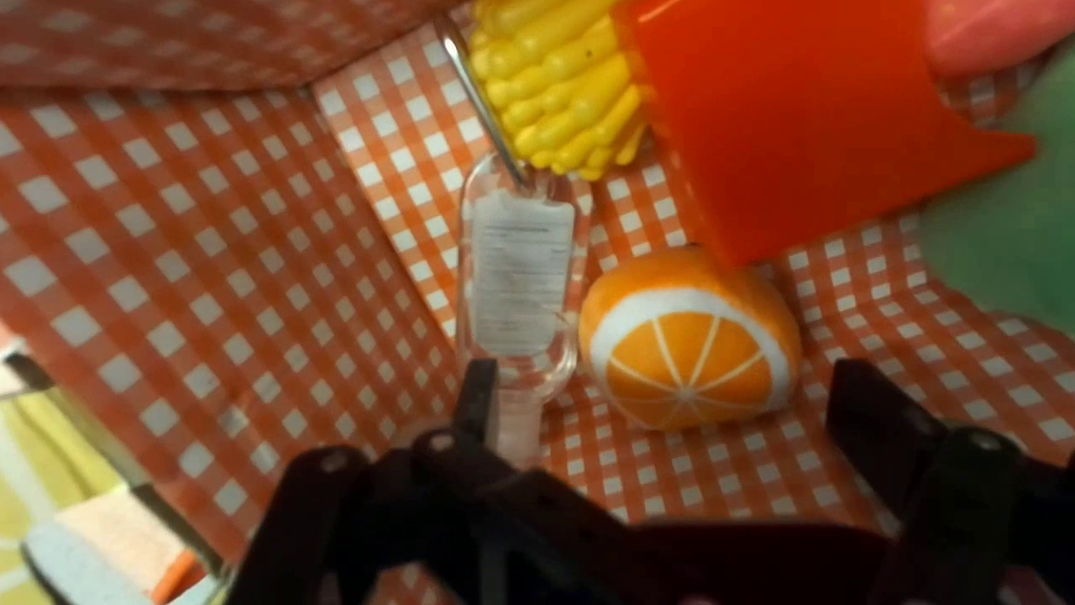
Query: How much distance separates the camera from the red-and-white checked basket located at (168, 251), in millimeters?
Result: Somewhere near 128 millimeters.
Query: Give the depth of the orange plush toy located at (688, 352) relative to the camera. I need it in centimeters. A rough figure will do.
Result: The camera is 16 centimeters from the orange plush toy located at (688, 352).
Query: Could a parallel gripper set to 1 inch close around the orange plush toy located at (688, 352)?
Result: no
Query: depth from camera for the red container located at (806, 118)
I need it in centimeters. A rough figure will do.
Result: Depth: 13 centimeters.
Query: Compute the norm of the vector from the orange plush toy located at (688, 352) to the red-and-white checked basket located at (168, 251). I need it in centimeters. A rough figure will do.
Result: I'd say 12 centimeters.
